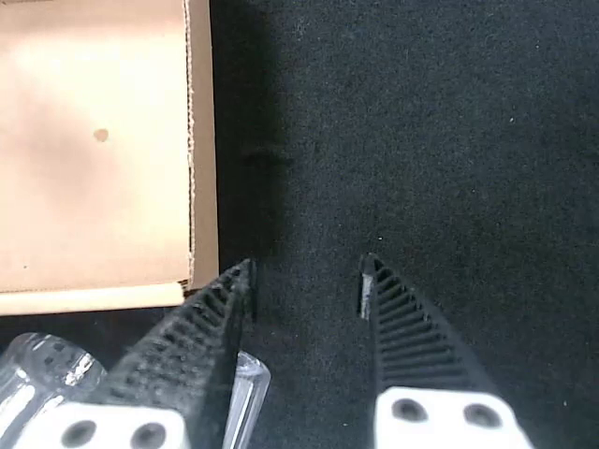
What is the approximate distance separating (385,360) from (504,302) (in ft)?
0.342

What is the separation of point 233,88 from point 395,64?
0.238 feet

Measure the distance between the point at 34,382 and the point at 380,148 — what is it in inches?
6.82

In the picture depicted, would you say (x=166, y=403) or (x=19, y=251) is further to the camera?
(x=19, y=251)

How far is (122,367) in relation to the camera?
9.0cm

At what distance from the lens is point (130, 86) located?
0.192 meters

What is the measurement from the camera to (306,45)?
0.191 m

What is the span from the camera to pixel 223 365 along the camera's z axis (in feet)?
0.322

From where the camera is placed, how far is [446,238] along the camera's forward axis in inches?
6.99

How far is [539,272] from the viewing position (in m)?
0.174

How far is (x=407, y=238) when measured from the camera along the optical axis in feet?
0.586

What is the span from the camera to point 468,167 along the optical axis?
180 mm

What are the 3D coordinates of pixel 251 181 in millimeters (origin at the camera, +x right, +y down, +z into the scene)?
(-19, -16, 185)

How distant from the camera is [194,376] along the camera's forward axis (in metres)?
0.089

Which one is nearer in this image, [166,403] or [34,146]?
[166,403]

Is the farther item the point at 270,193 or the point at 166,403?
the point at 270,193

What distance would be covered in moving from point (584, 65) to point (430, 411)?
0.581 feet

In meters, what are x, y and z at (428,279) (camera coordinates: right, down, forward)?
(0.056, 0.025, 0.176)

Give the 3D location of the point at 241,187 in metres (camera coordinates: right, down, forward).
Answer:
(-0.023, -0.014, 0.185)

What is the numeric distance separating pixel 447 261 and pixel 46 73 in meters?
0.197
